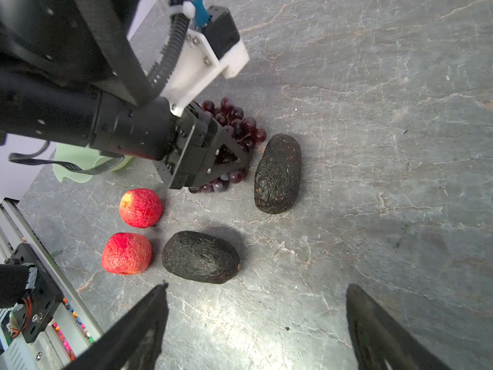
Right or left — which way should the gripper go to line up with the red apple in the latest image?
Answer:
Left.
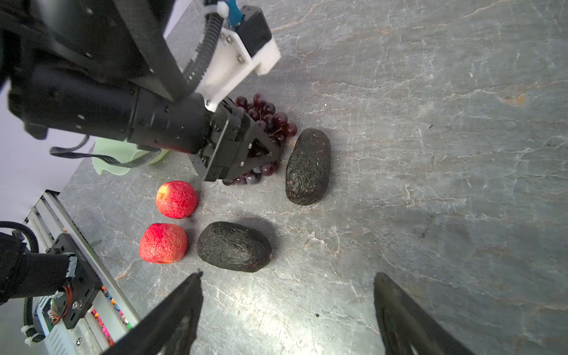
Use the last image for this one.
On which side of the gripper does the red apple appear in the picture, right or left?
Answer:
Left.
